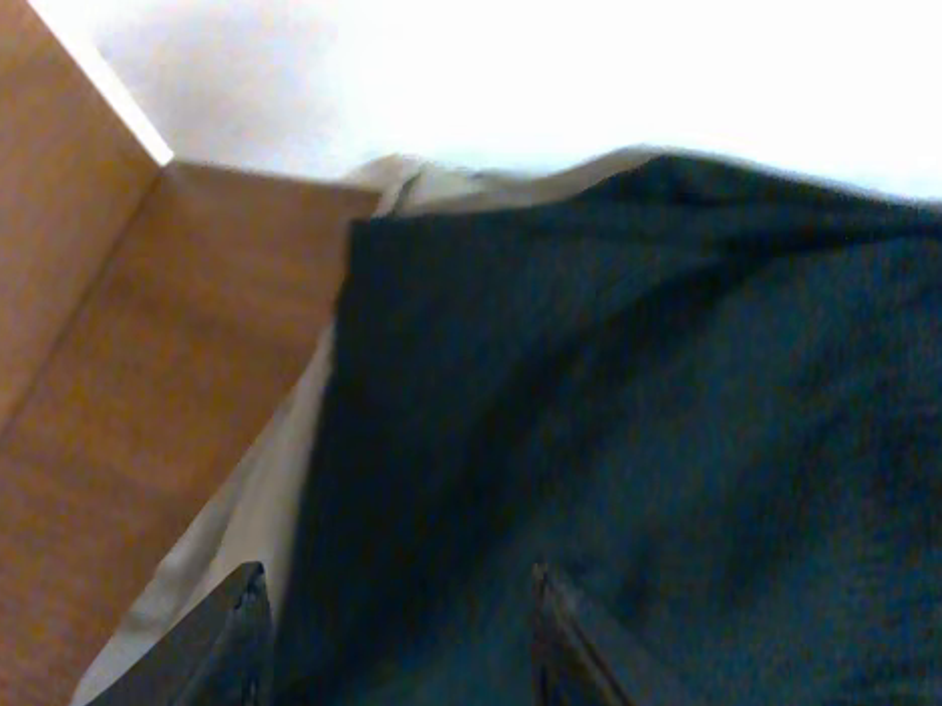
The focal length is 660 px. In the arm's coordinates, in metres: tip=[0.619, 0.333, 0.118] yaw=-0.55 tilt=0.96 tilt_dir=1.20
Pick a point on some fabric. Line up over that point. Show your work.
Fabric: at (687, 389)
Going straight down, the gripper lands at: (493, 648)
Error right in the image ≈ 0.067 m
Error up in the image ≈ 0.078 m
Image right, in the arm's axes = (cos(yaw), sin(yaw)) = (cos(-0.55), sin(-0.55)) = (0.853, -0.523)
Image up, in the arm's axes = (-sin(yaw), cos(yaw)) = (0.523, 0.853)
Move = error right × image right + error up × image up = 0.067 × (0.853, -0.523) + 0.078 × (0.523, 0.853) = (0.098, 0.031) m
Target = tip + move = (0.619, 0.333) + (0.098, 0.031) = (0.717, 0.364) m
Distance to move = √(0.098² + 0.031²) = 0.103 m
Already lined up (within 0.02 m)? 0.103 ≥ 0.02, so no
